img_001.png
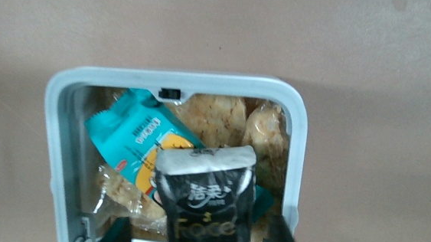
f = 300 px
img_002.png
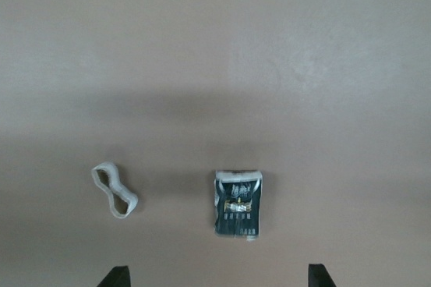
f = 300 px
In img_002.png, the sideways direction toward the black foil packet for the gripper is right.
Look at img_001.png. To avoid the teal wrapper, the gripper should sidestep right.
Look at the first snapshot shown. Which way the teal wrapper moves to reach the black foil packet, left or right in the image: right.
